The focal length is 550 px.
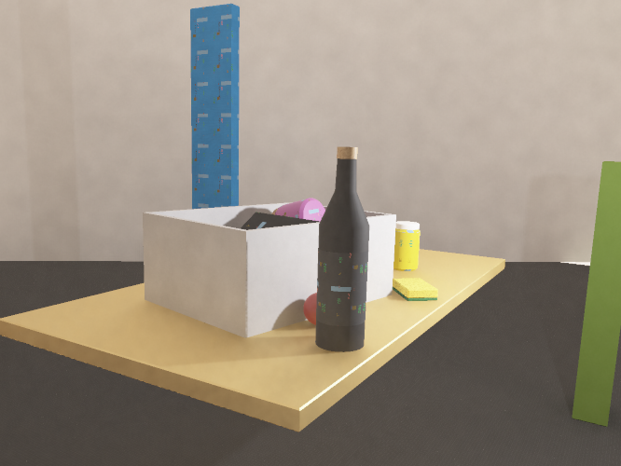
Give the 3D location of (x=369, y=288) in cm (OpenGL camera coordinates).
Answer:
(11.8, -11.1, -109.4)

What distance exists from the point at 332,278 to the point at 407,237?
610mm

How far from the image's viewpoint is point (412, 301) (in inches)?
43.63

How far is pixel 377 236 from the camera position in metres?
1.091

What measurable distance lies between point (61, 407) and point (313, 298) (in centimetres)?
148.2

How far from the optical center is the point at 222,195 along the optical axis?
228.5cm

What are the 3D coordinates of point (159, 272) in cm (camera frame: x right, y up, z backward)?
(-27.8, -7.4, -102.1)

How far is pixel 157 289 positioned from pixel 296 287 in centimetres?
28.1

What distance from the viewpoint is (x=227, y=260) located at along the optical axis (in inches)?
34.65

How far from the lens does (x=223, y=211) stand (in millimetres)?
1169

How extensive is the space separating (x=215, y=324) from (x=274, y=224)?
27.8cm

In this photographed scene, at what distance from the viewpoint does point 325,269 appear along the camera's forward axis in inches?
31.82

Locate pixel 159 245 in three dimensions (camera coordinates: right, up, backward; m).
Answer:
(-0.276, -0.023, -1.013)

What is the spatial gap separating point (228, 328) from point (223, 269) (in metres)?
0.096

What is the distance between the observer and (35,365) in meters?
2.346

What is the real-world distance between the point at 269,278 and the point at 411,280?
409mm

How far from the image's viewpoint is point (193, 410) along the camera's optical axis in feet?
6.493

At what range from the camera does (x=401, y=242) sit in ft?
4.526
